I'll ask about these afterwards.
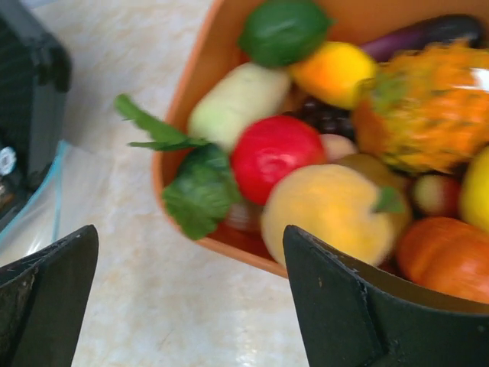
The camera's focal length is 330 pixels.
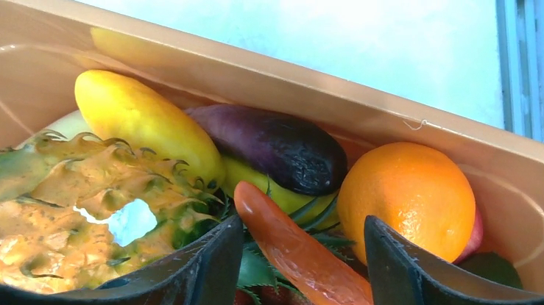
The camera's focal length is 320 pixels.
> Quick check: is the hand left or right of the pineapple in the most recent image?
Right.
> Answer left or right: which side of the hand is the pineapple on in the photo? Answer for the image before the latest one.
Right.
